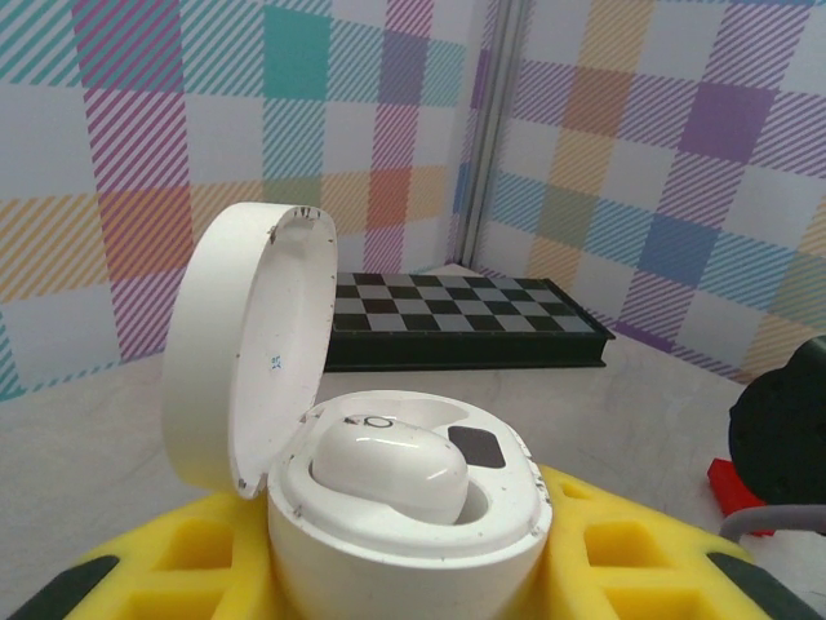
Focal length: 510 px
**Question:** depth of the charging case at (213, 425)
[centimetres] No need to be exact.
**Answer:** approximately 6 centimetres

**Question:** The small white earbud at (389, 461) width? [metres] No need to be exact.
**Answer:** approximately 0.01 metres

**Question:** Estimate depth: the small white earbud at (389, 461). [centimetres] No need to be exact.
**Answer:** approximately 6 centimetres

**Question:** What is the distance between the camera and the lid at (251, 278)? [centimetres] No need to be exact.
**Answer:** approximately 7 centimetres

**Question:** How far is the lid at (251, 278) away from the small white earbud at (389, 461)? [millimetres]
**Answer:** approximately 30 millimetres

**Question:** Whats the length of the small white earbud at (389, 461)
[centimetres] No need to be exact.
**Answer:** approximately 2 centimetres

